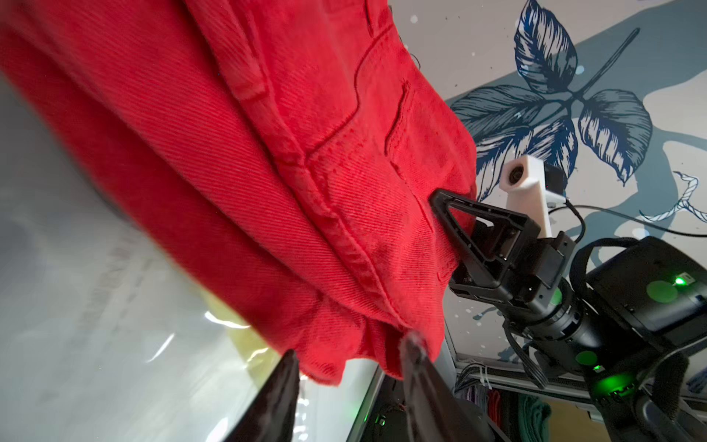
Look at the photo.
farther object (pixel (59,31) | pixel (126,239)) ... pixel (126,239)
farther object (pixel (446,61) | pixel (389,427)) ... pixel (446,61)
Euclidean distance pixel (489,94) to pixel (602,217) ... 25.5 centimeters
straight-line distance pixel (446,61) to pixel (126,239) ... 45.7 centimeters
